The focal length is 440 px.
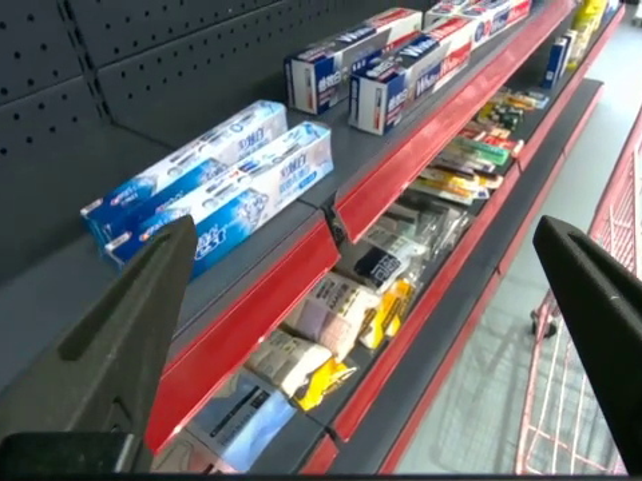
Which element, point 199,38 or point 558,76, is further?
point 558,76

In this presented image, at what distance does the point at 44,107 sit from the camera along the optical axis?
1.528 feet

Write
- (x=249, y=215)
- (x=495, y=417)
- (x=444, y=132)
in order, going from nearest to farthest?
1. (x=249, y=215)
2. (x=444, y=132)
3. (x=495, y=417)

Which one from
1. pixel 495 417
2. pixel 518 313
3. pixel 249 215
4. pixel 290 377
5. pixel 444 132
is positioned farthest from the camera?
pixel 518 313

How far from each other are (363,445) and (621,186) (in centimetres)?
76.3

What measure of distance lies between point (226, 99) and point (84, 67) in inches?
6.01

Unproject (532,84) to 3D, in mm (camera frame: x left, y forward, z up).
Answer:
(-712, 1464, 522)

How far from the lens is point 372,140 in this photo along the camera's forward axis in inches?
17.28

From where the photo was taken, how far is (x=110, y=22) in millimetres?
491

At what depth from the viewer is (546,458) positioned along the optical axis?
1089 millimetres

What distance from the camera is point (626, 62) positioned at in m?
2.962

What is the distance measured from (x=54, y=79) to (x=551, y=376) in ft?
4.408

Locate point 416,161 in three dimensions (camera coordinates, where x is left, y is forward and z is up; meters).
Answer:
(-0.100, 0.458, 0.082)

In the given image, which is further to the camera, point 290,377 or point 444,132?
point 290,377

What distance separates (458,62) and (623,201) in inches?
19.19

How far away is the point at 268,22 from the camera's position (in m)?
0.663

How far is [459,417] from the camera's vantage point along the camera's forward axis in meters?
1.174

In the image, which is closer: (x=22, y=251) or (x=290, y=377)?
(x=22, y=251)

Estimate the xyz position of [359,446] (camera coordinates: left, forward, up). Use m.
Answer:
(-0.088, 1.006, -0.477)

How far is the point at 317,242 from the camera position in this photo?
35.2 cm

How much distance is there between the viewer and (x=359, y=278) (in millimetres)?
756

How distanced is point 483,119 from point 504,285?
57.3cm

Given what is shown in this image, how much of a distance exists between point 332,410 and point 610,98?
275.7 centimetres
